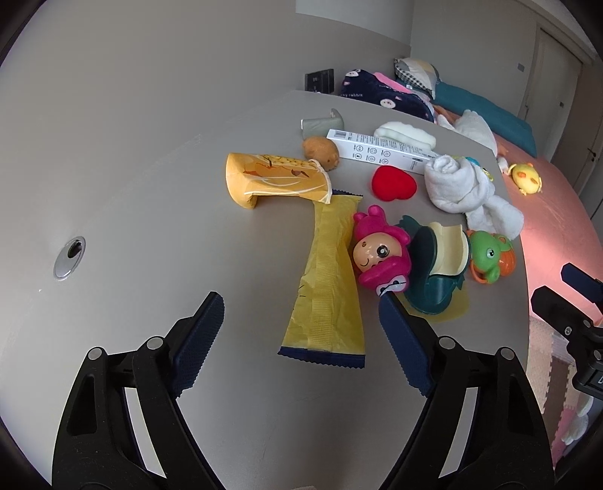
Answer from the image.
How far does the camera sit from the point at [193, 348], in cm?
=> 7.5 cm
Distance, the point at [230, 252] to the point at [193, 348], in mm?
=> 114 mm
